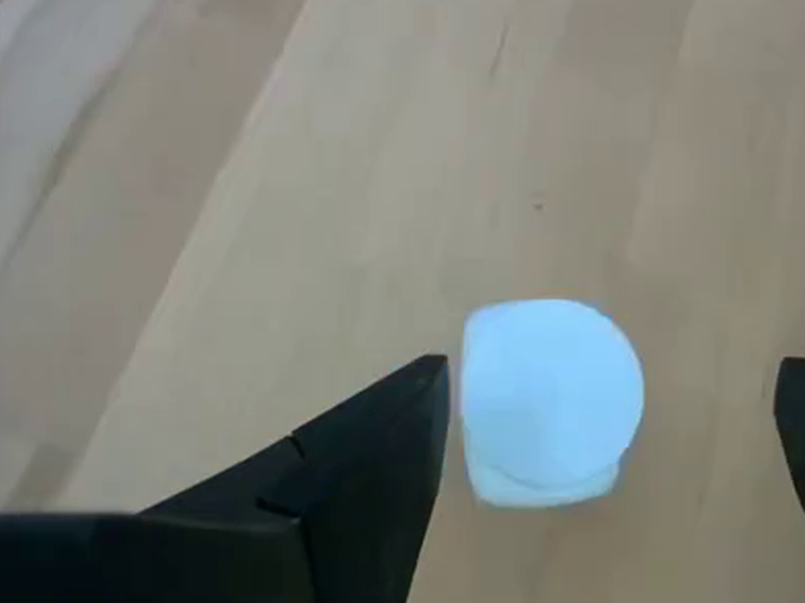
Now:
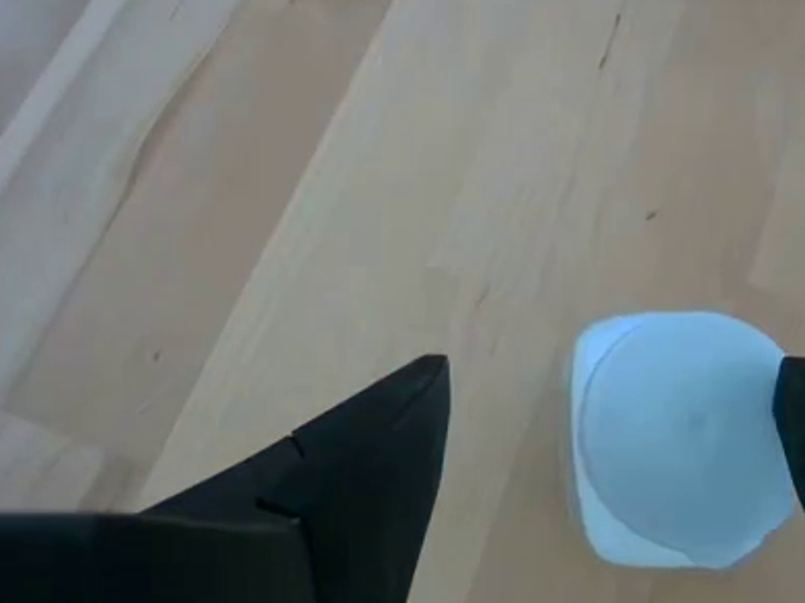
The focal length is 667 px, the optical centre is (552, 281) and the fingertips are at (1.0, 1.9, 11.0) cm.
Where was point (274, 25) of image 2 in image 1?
[185, 34]
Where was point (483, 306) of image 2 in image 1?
[388, 294]
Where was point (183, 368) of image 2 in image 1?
[109, 363]
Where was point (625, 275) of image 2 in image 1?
[515, 261]
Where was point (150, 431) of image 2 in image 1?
[80, 424]
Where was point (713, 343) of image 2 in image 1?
[578, 326]
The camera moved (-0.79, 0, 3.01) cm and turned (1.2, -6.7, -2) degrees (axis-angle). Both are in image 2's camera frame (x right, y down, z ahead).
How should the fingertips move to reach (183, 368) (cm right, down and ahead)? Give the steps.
Same point in image 1: (109, 363)
Lens distortion: small
With the camera's turn undone = (109, 363) rotated by (-1.2, 6.7, 2) degrees = (210, 358)
Disparity in x = 210 - 183 = 27 px
Pixels from centre = 210 - 552 = -342 px
Depth = (focal length * move right - pixels from centre * move ahead) / disparity = (667 * (-0.79) - (-342) * 3.01) / 27 = (-526.93 - (-1029.42)) / 27 = 502.49 / 27 = 18.6 cm
Right of the camera = (x - centre x) * depth / focal length = (183 - 552) * 18.6 / 667 = -10.3 cm
Down from the camera = (y - centre y) * depth / focal length = (368 - 281) * 18.6 / 667 = 2.4 cm
From the fingertips = (right, down, depth) - fingertips = (-10.3, 2.4, 18.6) - (1.0, 1.9, 11.0) = (-11.3, 0.5, 7.6) cm
Is that point where the fingertips would close? no
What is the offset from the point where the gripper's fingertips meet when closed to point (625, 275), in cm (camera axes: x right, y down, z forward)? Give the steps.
Same point in image 1: (515, 261)
Lens distortion: small
With the camera's turn undone = (515, 261) rotated by (-1.2, 6.7, 2) degrees = (594, 275)
Disparity in x = 594 - 625 = -31 px
Pixels from centre = 594 - 552 = 42 px
Depth = (focal length * move right - pixels from centre * move ahead) / disparity = (667 * (-0.79) - 42 * 3.01) / (-31) = (-526.93 - 126.42) / (-31) = -653.35 / (-31) = 21.1 cm
Right of the camera = (x - centre x) * depth / focal length = (625 - 552) * 21.1 / 667 = 2.3 cm
Down from the camera = (y - centre y) * depth / focal length = (275 - 281) * 21.1 / 667 = -0.2 cm
From the fingertips = (right, down, depth) - fingertips = (2.3, -0.2, 21.1) - (1.0, 1.9, 11.0) = (1.3, -2.1, 10.1) cm
Is that point where the fingertips would close? no
